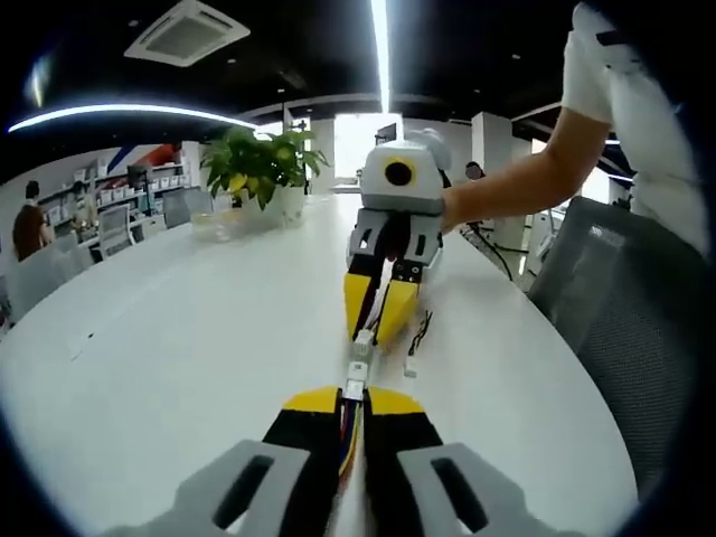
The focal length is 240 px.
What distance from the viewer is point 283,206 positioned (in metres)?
0.621

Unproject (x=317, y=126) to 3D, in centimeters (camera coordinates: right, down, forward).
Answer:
(-91.8, -369.5, 486.2)

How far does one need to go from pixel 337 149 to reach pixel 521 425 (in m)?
5.827

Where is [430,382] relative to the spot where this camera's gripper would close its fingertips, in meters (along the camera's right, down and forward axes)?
(0.059, 0.028, 0.036)

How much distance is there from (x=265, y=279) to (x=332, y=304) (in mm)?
128

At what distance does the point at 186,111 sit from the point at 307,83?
2497 mm

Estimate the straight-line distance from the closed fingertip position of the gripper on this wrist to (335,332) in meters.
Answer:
0.095

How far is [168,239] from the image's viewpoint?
0.651 meters

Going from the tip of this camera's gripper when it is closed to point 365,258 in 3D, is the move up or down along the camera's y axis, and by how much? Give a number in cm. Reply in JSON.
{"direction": "up", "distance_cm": 6.6}

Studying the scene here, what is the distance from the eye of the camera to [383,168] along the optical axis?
0.187 metres

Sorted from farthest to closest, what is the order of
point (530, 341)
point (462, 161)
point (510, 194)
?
point (462, 161), point (510, 194), point (530, 341)

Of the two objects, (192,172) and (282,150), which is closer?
(282,150)

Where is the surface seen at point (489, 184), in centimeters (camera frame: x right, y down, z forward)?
(17.3, -12.1, 25.0)

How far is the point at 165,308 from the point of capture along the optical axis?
24.5 centimetres

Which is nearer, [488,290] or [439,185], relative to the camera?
[439,185]

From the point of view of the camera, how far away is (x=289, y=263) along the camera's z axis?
0.388 meters

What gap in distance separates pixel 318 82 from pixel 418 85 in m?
1.946

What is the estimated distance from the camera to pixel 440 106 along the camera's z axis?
4.026 m

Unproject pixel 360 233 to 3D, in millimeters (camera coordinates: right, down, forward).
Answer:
(5, -40, 208)

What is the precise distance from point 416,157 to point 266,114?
646.4 centimetres

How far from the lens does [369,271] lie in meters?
0.181

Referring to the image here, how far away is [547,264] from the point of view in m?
0.250

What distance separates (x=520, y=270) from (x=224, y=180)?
129.72 inches

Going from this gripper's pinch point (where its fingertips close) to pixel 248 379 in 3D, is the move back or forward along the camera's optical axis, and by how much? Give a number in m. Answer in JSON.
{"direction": "forward", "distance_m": 0.035}

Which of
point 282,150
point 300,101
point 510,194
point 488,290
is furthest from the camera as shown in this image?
point 300,101

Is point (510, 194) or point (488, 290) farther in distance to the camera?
point (488, 290)

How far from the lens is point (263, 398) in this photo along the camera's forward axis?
0.474 ft
